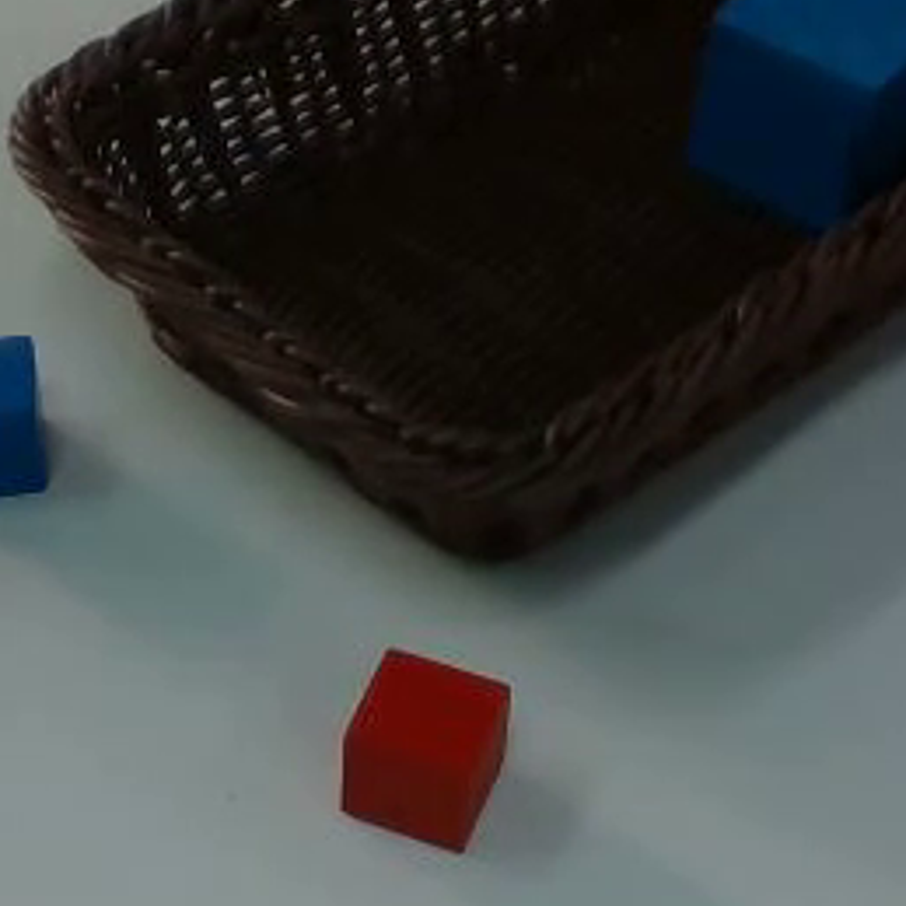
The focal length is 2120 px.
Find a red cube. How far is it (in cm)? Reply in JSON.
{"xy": [428, 736], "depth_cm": 45.8}
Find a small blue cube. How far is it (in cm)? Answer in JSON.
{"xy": [830, 61], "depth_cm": 55.2}
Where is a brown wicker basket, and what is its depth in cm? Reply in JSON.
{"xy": [379, 176], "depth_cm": 61.1}
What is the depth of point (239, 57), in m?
0.580
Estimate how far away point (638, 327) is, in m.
0.566
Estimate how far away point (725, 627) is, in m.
0.513
